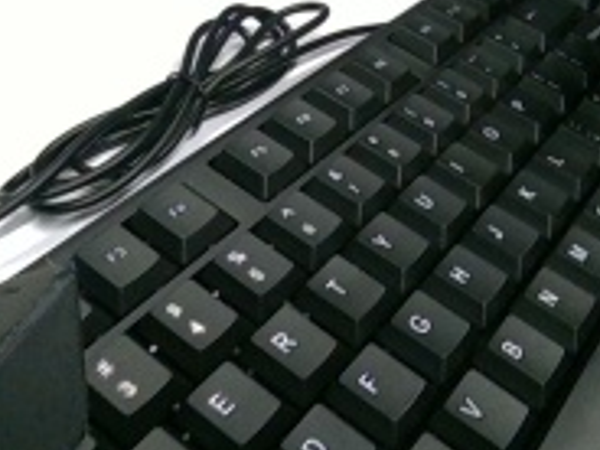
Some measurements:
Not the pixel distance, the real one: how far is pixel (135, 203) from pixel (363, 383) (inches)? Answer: 2.7 in
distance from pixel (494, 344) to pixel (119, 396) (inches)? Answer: 3.1 in
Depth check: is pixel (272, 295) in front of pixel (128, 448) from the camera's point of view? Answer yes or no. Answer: no
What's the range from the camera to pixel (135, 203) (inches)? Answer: 6.5 in
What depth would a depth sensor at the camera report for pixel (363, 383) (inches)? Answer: 5.4 in
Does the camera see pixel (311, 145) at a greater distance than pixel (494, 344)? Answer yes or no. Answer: yes
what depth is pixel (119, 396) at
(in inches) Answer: 5.0 in
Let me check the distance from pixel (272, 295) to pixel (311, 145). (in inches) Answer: 1.9 in
